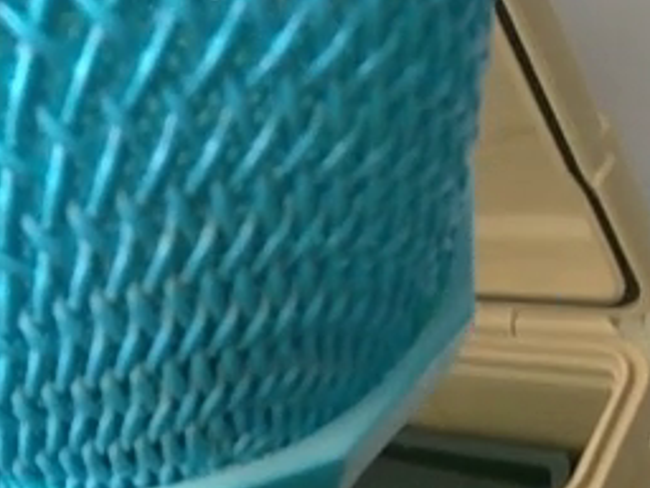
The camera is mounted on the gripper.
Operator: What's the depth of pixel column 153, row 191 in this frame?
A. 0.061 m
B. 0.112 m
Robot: A
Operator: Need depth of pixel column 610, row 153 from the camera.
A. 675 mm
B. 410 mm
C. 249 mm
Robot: B
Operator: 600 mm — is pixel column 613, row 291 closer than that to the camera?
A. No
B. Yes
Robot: B
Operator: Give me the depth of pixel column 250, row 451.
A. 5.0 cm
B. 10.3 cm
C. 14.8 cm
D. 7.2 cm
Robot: D
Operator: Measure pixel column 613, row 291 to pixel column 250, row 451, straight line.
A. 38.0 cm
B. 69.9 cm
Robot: A
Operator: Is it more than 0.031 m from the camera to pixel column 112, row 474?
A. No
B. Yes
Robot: B
